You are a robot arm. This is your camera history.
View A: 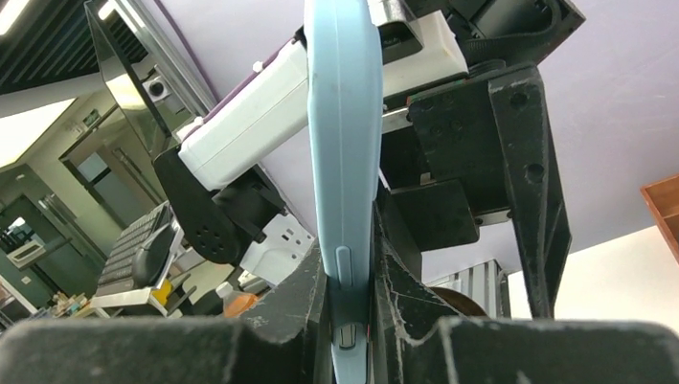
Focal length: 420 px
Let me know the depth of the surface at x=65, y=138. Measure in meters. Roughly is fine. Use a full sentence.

The range from the camera to the surface at x=65, y=138 is 4.9 metres.

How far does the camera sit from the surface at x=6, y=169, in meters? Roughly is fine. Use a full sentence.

Measured from the camera, the surface at x=6, y=169 is 4.8 metres away.

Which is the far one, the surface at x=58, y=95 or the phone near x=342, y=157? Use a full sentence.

Ranking the surface at x=58, y=95 and the phone near x=342, y=157 by depth, the farther comes out as the surface at x=58, y=95.

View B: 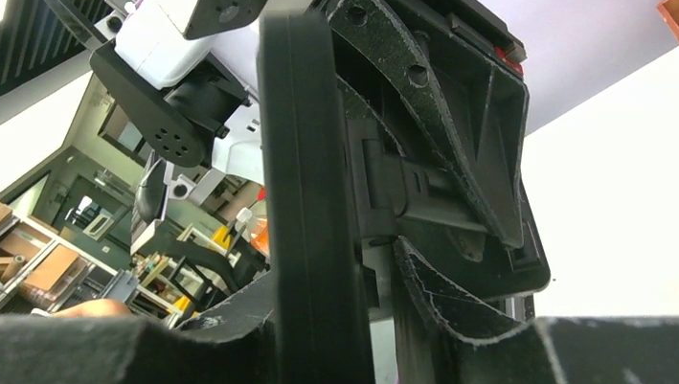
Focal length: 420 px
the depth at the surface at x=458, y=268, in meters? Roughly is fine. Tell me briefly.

The surface at x=458, y=268 is at a depth of 0.2 metres.

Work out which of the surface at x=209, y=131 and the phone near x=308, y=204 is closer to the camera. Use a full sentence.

When the surface at x=209, y=131 and the phone near x=308, y=204 are compared by distance to the camera, the closer is the phone near x=308, y=204.

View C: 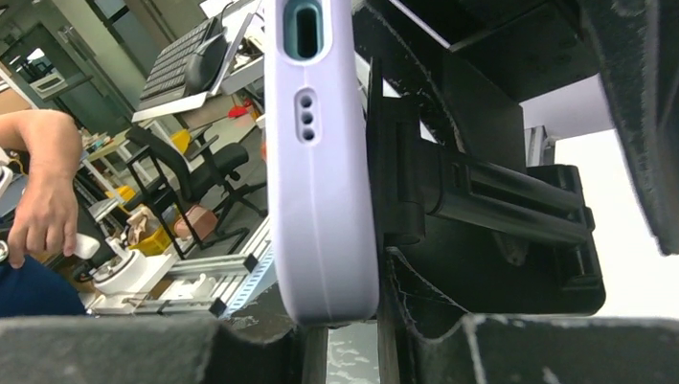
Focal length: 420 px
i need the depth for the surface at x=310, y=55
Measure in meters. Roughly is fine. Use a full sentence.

The estimated depth of the surface at x=310, y=55 from the camera is 0.1 metres.

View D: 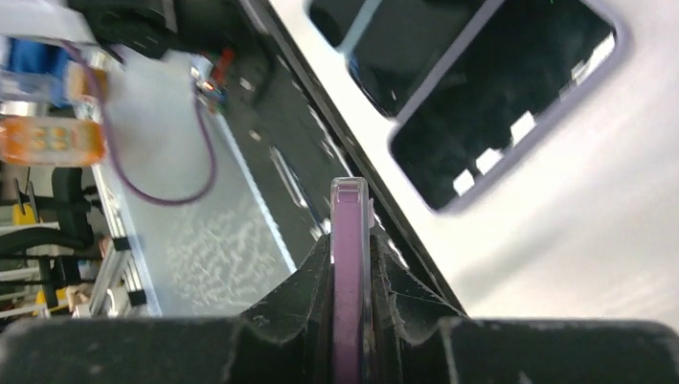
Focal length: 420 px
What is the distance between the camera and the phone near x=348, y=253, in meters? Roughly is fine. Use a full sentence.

The phone near x=348, y=253 appears at a camera distance of 0.1 metres.

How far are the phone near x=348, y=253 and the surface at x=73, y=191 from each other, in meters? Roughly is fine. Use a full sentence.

The distance from the phone near x=348, y=253 to the surface at x=73, y=191 is 2.9 metres.

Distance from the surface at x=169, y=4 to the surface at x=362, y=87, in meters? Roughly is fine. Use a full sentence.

The distance of the surface at x=362, y=87 from the surface at x=169, y=4 is about 0.2 metres.

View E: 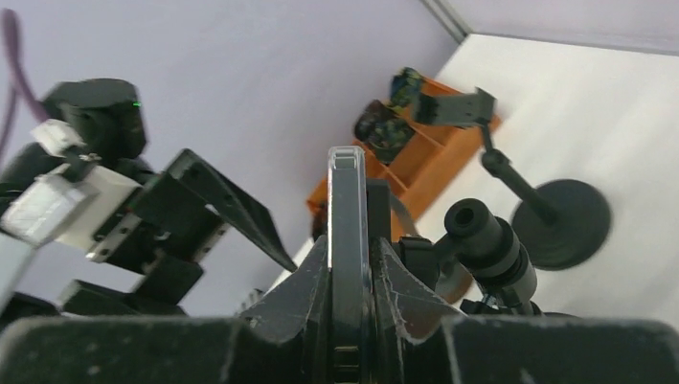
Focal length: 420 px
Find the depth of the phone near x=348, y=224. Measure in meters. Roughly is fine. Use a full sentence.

Relative to the camera, the phone near x=348, y=224 sits at a depth of 0.1 metres.

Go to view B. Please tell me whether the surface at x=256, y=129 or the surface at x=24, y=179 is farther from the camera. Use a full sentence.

From the camera's viewpoint, the farther of the surface at x=256, y=129 and the surface at x=24, y=179 is the surface at x=24, y=179.

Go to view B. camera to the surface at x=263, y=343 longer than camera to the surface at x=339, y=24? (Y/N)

N.

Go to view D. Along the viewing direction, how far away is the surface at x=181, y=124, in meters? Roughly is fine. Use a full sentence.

Measured from the camera, the surface at x=181, y=124 is 0.6 metres away.

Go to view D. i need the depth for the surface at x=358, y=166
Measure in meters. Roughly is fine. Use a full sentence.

The camera is separated from the surface at x=358, y=166 by 0.3 metres.

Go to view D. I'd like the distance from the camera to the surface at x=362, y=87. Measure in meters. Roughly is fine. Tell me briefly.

The depth at the surface at x=362, y=87 is 0.3 metres.

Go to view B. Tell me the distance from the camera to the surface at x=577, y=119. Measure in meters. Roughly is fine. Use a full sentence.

Measured from the camera, the surface at x=577, y=119 is 0.5 metres away.

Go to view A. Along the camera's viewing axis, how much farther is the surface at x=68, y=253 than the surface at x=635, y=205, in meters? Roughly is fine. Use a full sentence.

From the camera, the surface at x=68, y=253 is more distant than the surface at x=635, y=205 by 4.4 metres.

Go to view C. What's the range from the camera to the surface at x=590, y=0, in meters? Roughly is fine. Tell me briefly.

The depth at the surface at x=590, y=0 is 0.1 metres.

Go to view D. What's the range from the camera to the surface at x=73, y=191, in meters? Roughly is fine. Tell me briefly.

The depth of the surface at x=73, y=191 is 2.6 metres.

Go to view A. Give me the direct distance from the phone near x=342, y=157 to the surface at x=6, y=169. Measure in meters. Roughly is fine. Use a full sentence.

The distance of the phone near x=342, y=157 from the surface at x=6, y=169 is about 6.0 metres.

